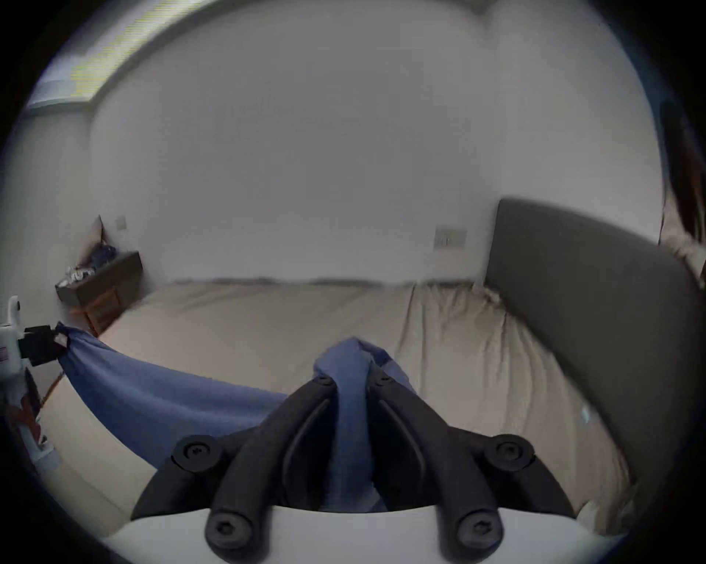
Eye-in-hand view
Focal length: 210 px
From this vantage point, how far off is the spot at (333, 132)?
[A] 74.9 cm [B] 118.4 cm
[A]

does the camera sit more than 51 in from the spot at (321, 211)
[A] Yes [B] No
[B]

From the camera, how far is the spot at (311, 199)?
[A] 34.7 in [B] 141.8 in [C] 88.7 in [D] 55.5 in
[A]

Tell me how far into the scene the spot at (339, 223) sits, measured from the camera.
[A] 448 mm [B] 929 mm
[B]

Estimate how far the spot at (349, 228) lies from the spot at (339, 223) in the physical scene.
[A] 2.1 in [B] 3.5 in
[A]

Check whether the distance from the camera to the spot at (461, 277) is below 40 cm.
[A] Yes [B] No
[B]

